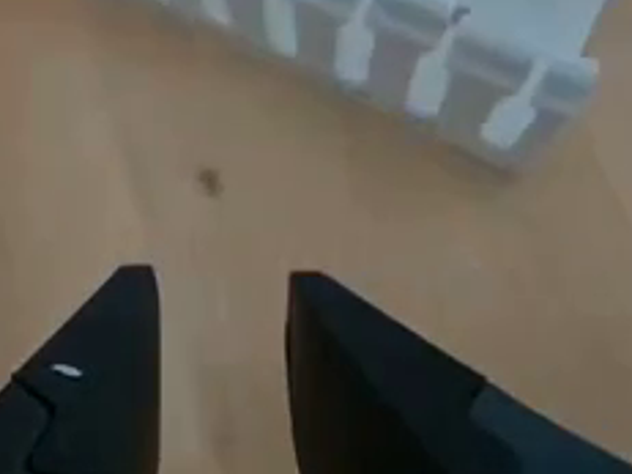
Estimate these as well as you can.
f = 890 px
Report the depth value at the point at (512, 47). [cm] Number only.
14.0
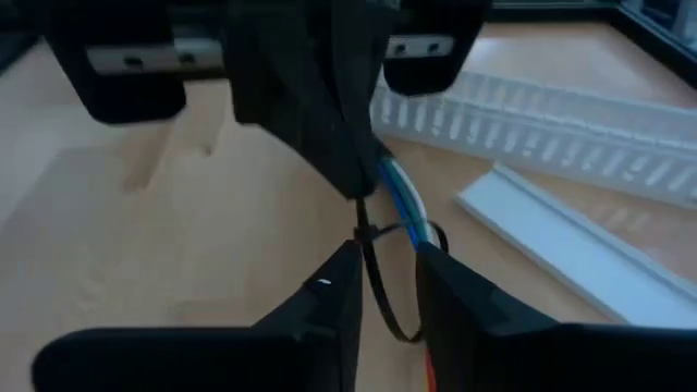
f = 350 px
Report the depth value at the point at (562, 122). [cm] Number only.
24.9
